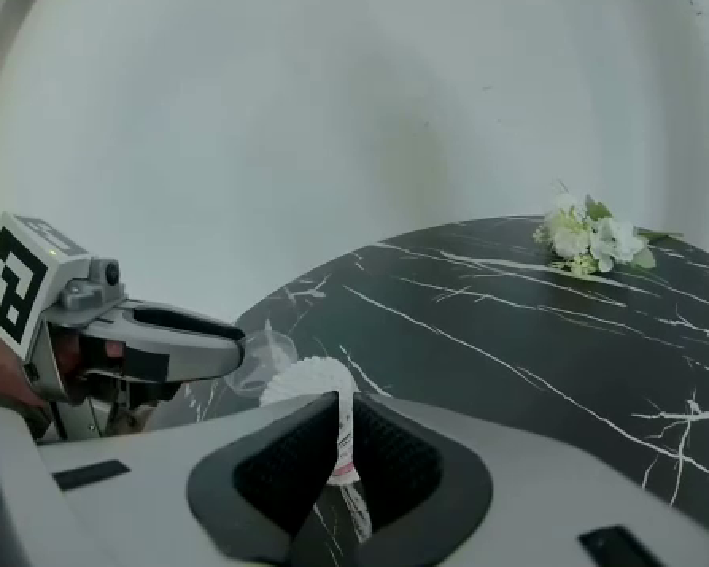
Estimate depth: pixel column 445, row 331. I need it in centimetres. About 23.5 centimeters
depth of pixel column 347, row 226
I need it in centimetres. About 56.6 centimeters
From the camera's point of view, which is nearer: pixel column 399, row 359 or pixel column 159, row 162? Pixel column 399, row 359
Is pixel column 504, row 202 farther from the camera than pixel column 404, row 84? True or false? True
Camera distance of pixel column 326, row 115? I need it in centimetres. About 46.1 centimeters
what's the real distance pixel column 399, row 359 to pixel column 326, row 115
I need it in centimetres. About 51.4 centimeters
